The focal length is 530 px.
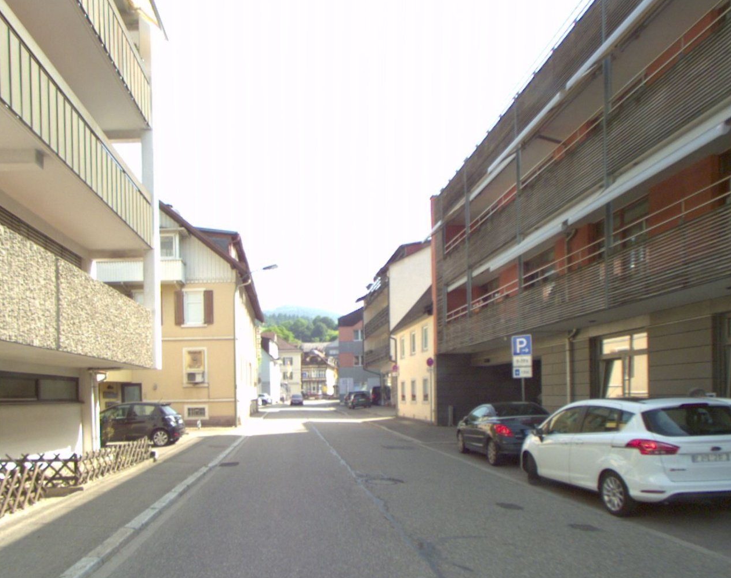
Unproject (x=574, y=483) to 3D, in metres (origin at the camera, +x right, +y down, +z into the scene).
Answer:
(3.06, 2.90, 7.98)

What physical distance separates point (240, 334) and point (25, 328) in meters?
20.9

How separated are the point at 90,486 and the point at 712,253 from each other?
36.7 ft

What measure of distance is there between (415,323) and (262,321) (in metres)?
19.6

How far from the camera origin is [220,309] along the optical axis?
26.7 m

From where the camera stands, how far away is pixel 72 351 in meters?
7.27

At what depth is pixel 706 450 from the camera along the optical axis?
661 cm

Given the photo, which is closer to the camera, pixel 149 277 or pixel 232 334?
pixel 149 277

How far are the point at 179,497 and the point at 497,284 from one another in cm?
1838

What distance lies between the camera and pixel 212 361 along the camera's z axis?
1028 inches

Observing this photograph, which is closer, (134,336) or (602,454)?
(602,454)

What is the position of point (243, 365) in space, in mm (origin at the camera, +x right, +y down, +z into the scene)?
(-7030, 4269, 28950)

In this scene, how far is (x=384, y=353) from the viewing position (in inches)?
1874

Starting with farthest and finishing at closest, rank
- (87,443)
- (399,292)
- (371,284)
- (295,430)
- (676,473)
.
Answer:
(371,284)
(399,292)
(295,430)
(87,443)
(676,473)

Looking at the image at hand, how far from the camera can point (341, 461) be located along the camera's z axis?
41.5ft

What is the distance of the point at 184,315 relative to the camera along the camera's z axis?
26342 millimetres

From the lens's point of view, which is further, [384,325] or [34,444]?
[384,325]

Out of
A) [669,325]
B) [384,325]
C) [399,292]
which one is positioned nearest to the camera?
[669,325]

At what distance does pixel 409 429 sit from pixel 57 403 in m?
16.9

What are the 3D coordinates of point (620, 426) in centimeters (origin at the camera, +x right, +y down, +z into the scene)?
(334, 188, 741)

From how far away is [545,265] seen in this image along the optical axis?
20.1m

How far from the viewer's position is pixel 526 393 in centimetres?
2500

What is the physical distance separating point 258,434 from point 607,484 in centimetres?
1662
